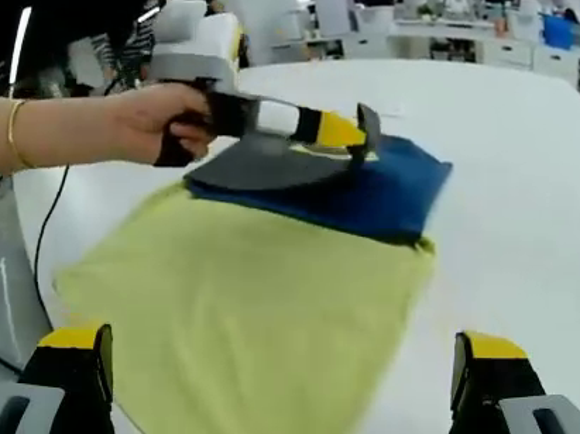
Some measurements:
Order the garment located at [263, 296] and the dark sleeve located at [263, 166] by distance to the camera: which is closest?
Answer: garment
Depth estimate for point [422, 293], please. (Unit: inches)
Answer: 7.9
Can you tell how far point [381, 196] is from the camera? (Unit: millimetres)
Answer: 297
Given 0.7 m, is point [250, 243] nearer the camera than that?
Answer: yep
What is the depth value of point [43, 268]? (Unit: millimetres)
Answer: 316
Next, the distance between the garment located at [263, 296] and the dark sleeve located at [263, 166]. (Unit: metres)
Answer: 0.210
